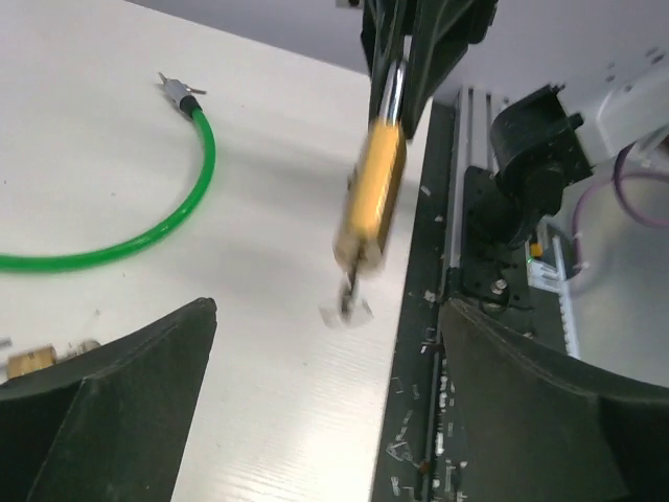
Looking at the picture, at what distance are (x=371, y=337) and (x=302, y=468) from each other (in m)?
0.118

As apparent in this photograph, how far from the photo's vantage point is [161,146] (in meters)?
0.444

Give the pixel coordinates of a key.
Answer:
(348,303)

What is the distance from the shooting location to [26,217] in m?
0.358

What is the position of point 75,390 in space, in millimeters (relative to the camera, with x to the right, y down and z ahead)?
(-45, 23, 70)

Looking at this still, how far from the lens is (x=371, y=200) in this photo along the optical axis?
0.120 meters

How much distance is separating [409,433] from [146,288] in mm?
246

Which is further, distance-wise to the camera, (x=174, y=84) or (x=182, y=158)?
(x=174, y=84)

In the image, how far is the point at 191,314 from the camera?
0.126 meters

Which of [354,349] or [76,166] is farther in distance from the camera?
[76,166]

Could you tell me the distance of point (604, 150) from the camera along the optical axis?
0.328 m

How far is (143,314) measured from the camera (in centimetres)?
32.4

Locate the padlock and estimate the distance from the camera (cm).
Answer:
(374, 194), 12.1 cm

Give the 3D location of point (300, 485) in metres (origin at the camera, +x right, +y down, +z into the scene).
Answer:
(-0.024, 0.154, 0.271)

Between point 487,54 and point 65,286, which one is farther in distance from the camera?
point 487,54

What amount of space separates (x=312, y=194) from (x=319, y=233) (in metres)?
0.056

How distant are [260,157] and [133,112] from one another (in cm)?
16.1

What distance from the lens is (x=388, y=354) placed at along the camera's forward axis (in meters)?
0.344

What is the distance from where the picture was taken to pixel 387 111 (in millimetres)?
146
